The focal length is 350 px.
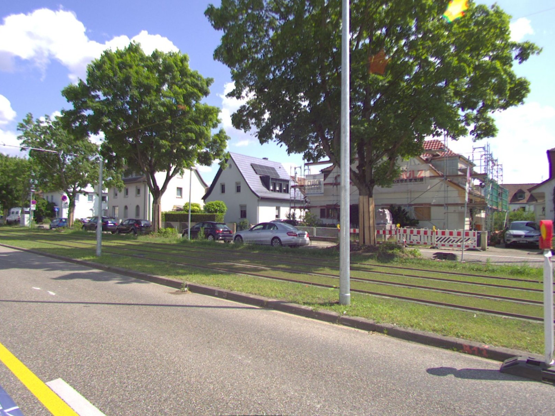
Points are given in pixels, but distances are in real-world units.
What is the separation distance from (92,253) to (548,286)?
15369mm

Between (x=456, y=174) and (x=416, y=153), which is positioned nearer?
(x=416, y=153)

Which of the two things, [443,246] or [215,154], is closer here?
[443,246]

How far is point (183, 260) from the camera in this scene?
1282 centimetres

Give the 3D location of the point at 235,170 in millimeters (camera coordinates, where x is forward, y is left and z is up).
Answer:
(39968, 4880, 4297)

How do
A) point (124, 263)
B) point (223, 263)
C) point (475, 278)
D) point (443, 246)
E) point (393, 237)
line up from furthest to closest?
1. point (393, 237)
2. point (443, 246)
3. point (223, 263)
4. point (124, 263)
5. point (475, 278)

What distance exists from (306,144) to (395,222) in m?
14.1

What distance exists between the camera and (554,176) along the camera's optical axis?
944 inches

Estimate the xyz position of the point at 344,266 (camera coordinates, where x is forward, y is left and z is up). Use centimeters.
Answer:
(1198, -228, -194)

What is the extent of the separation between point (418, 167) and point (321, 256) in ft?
51.2

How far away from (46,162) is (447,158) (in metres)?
39.7

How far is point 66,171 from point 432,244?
3836 centimetres

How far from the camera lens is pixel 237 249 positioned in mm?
17473

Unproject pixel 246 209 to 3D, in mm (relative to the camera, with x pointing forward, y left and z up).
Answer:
(38852, 3559, -142)

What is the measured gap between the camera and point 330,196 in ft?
106

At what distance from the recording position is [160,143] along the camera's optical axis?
990 inches

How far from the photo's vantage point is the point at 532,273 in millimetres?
10448

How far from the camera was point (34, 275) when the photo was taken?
8624 mm

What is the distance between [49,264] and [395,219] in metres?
22.9

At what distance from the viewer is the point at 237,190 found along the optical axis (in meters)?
40.2

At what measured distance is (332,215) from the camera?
106ft

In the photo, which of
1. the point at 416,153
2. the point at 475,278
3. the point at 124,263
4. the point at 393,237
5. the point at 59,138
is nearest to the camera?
the point at 475,278
